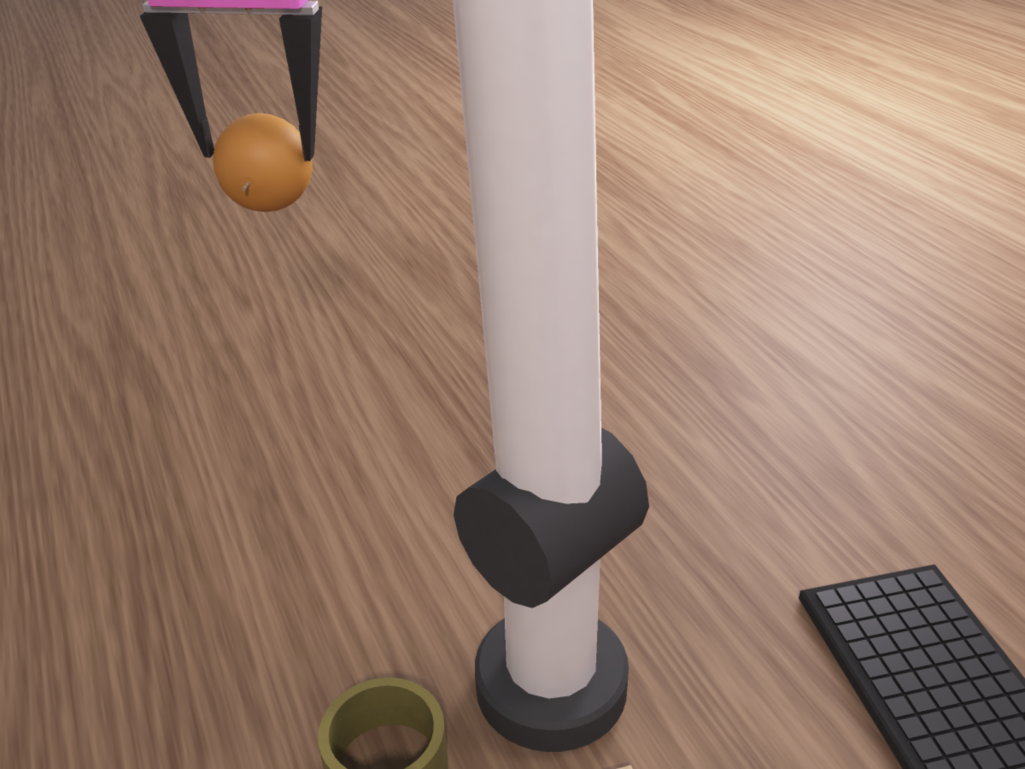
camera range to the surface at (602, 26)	2287 mm.
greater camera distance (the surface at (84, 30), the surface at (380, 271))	The surface at (84, 30).
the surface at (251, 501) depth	1003 mm.
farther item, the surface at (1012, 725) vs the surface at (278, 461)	The surface at (278, 461).
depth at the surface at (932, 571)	884 mm.
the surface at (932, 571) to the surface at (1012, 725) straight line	159 mm.
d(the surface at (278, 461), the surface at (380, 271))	410 mm.
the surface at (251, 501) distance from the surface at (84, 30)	1809 mm.
